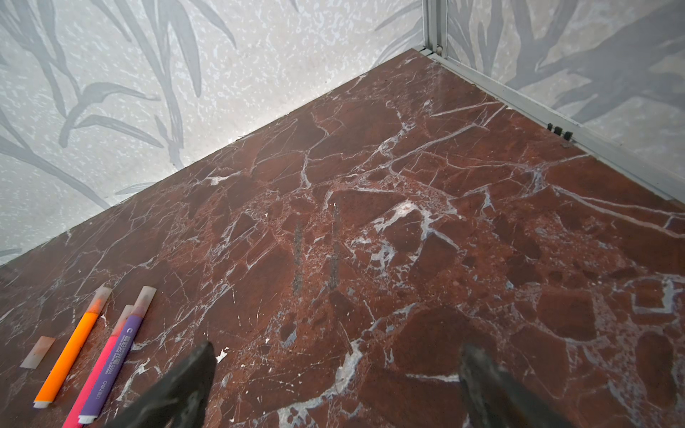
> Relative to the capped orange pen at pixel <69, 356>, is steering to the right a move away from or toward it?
away from
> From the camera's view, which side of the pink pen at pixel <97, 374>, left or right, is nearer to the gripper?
right
